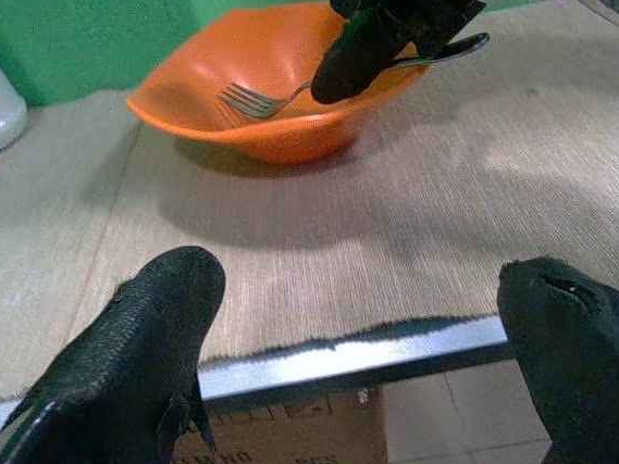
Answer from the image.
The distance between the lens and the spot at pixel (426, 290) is 0.204 metres.
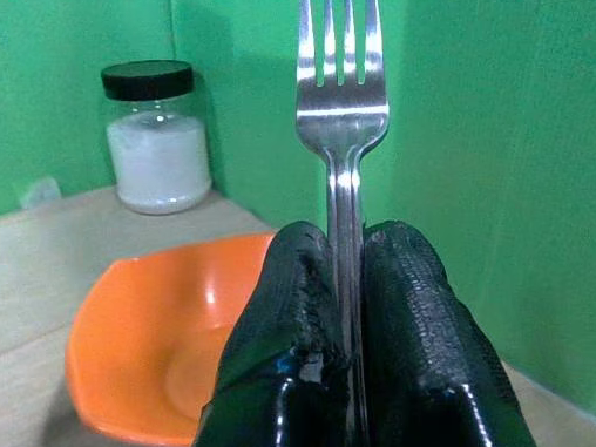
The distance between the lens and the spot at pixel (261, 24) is 0.411 metres.
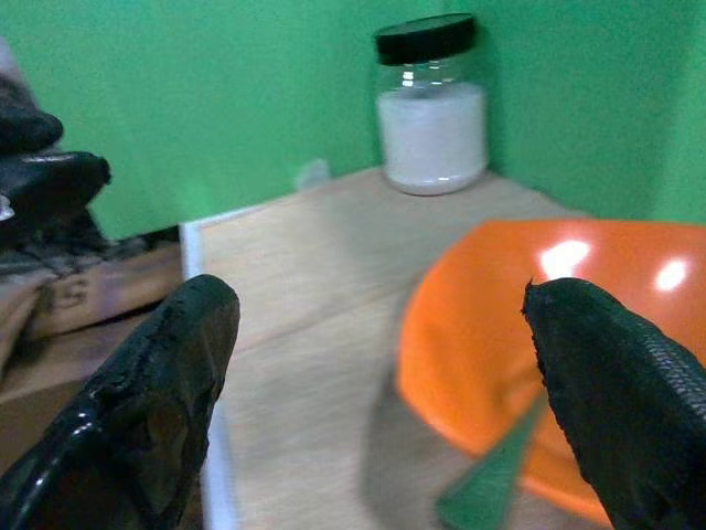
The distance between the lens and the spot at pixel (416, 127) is 0.425 metres.
